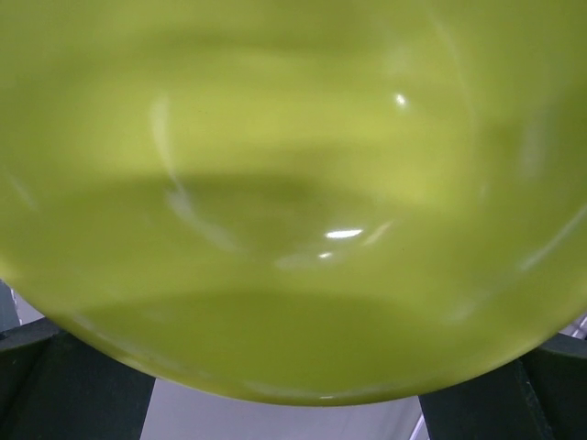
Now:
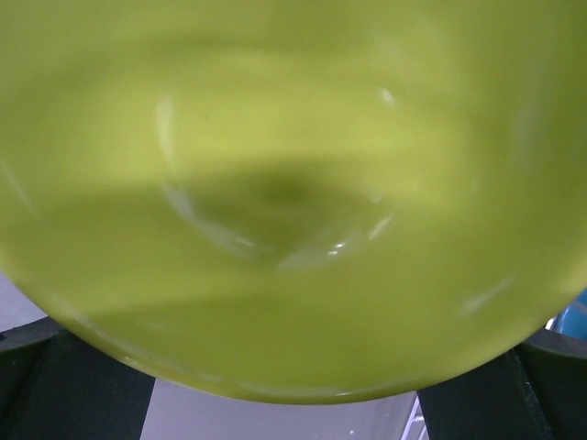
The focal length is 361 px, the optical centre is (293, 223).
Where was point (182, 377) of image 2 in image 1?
moved
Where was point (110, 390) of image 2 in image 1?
on the gripper
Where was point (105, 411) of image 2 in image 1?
on the gripper
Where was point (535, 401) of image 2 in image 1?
on the gripper
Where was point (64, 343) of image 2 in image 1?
on the gripper
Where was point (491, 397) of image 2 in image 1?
on the gripper
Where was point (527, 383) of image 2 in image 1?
on the gripper
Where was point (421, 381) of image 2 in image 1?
on the gripper
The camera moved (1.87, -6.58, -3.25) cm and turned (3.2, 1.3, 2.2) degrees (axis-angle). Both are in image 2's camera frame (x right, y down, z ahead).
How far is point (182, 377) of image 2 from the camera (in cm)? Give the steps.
Same point in image 1: it moved, so can't triangulate
Depth by eye ≈ 6.6 cm
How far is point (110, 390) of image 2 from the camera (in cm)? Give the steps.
Same point in image 1: it moves with the camera, so can't triangulate
Depth by eye ≈ 9.4 cm
